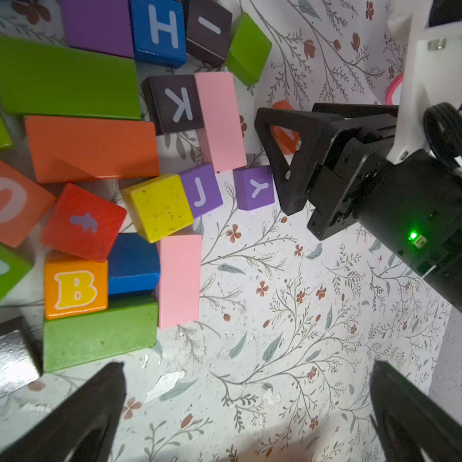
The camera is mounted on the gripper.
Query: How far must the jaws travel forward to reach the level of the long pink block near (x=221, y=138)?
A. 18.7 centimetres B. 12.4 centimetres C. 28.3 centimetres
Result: B
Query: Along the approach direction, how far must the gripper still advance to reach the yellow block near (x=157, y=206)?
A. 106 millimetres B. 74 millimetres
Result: B
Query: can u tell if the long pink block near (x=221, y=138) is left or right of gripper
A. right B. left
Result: B
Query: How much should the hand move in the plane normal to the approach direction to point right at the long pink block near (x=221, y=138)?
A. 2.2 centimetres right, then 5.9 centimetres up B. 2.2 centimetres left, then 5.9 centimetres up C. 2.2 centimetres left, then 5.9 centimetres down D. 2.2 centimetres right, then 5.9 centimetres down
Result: B
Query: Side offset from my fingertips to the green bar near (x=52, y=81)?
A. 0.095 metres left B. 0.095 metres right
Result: A
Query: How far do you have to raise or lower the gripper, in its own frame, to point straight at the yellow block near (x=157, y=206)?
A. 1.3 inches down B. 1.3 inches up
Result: B
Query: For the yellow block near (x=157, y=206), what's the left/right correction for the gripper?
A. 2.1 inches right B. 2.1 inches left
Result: B
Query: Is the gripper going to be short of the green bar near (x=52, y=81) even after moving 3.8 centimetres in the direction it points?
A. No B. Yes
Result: B
